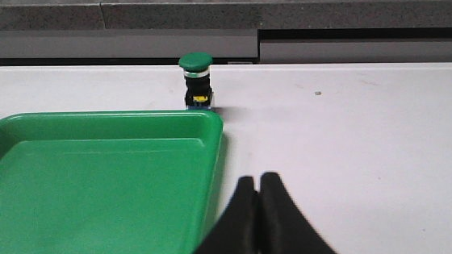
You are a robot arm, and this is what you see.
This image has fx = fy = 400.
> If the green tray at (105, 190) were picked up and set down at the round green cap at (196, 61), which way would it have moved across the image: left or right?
right
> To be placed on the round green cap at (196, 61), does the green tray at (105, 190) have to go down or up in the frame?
up
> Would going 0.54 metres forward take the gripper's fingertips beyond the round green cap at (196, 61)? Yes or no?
yes
